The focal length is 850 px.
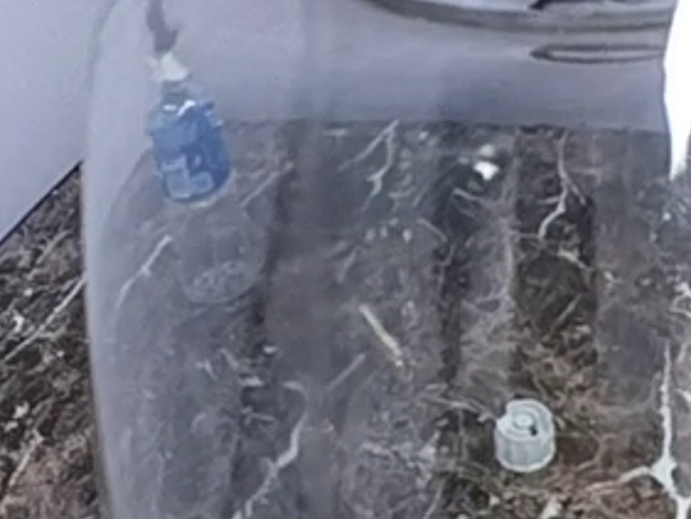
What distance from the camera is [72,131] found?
877 millimetres

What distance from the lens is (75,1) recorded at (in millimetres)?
853

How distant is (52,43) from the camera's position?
2.730 ft

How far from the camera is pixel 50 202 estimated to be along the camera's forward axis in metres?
0.793

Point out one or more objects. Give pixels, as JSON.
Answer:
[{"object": "cap", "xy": [517, 436]}]

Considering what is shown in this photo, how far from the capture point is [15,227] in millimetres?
776

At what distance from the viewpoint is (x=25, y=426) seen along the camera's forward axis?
54.3cm

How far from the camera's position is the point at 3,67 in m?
0.771
